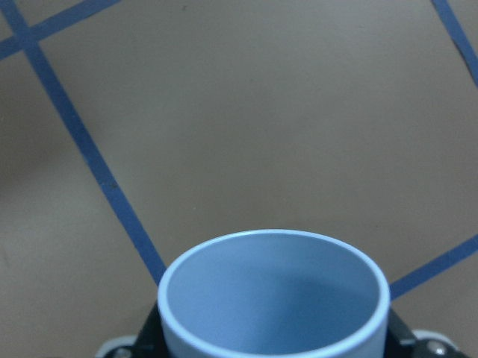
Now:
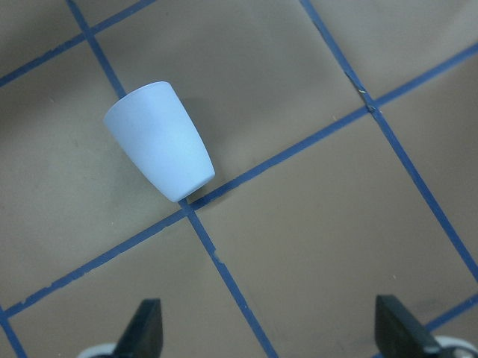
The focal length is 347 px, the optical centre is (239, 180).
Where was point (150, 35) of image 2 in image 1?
[153, 48]
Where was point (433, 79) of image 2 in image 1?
out of view
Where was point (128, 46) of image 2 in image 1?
[110, 69]
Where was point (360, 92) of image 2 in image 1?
out of view
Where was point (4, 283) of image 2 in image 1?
out of view
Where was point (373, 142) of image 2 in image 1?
out of view
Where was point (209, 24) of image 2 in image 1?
[268, 33]
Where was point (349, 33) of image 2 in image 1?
out of view
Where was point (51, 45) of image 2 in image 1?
out of view
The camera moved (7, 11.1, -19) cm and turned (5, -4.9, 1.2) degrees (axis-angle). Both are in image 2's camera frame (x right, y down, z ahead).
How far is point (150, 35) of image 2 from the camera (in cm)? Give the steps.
In image 1: (153, 48)
Lens distortion: small
Corrected for the turn = (153, 48) rotated by (-5, 4.9, -1.2) degrees = (184, 85)
Parallax in y = 85 - 35 = 50 px
Pixels from centre = 85 - 180 = -95 px
Depth = (focal length * move down - pixels from centre * move ahead) / parallax = (347 * 11.1 - (-95) * (-19)) / 50 = (3851.7 - 1805) / 50 = 2046.7 / 50 = 40.9 cm
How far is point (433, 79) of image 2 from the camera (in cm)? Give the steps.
In image 1: out of view, so can't triangulate
Depth ≈ 39.8 cm
